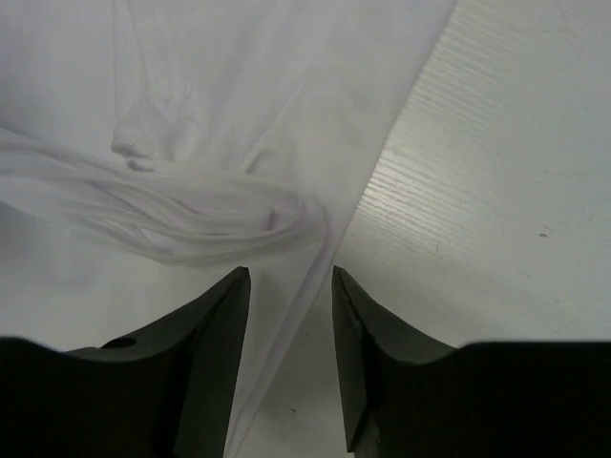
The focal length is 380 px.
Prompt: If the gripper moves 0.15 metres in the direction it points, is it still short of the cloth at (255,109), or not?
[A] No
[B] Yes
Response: A

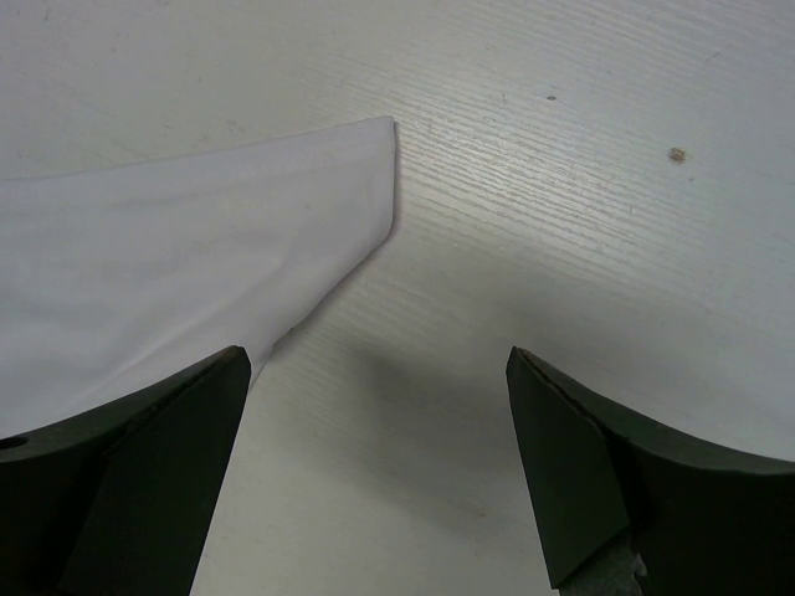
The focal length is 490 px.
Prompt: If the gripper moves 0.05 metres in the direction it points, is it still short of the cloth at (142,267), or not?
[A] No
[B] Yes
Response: B

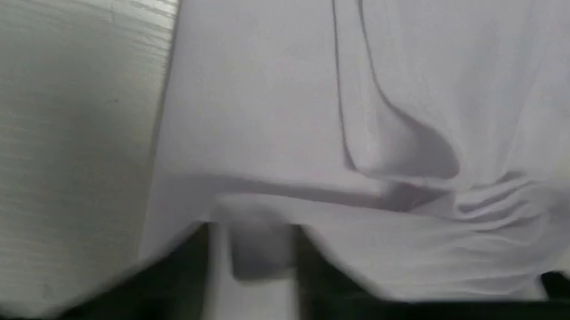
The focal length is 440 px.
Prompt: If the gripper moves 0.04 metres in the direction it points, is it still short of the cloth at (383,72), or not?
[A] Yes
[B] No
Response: A

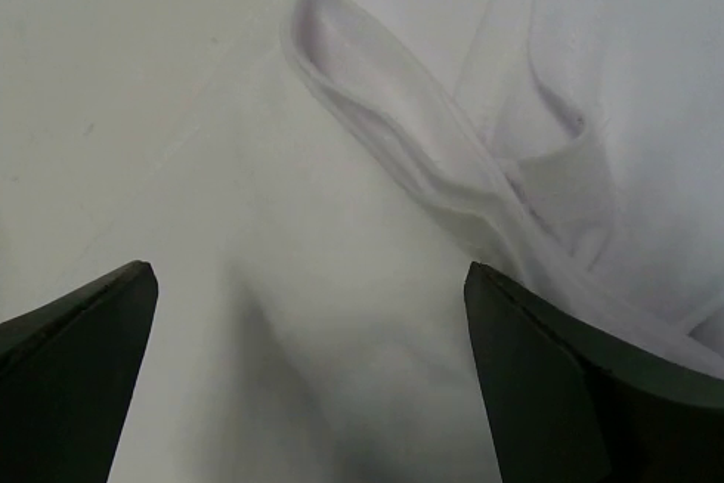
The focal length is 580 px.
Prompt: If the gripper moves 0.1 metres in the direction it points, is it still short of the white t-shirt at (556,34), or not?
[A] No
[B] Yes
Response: A

